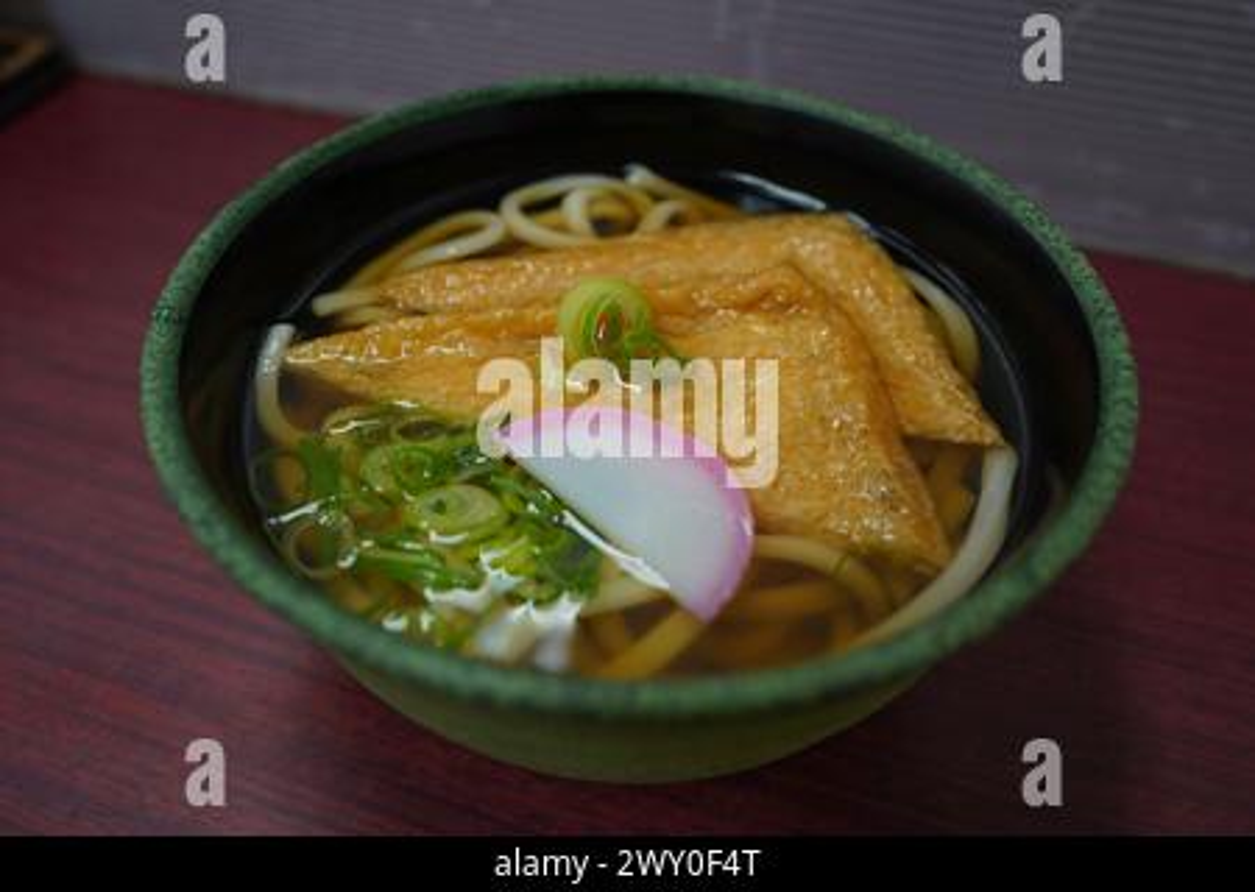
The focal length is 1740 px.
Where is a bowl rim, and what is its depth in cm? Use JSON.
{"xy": [634, 695], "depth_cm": 26.5}
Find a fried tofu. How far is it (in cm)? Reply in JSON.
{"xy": [712, 324], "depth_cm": 36.7}
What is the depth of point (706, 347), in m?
0.36
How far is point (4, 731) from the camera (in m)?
0.35
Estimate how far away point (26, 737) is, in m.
0.35
